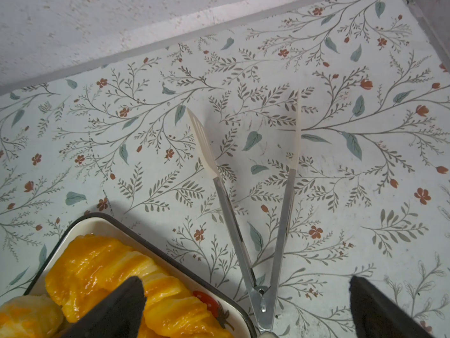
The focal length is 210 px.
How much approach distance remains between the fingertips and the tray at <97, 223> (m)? 0.147
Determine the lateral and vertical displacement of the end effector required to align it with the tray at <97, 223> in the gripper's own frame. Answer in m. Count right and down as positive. [-0.182, 0.090]
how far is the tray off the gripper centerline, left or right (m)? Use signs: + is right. -0.182
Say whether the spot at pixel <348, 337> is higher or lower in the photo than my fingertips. lower
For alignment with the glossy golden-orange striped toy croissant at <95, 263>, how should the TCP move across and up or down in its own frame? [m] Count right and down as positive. [-0.158, 0.099]
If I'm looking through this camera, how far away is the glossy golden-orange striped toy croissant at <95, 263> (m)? 0.226
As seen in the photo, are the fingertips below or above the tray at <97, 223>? below
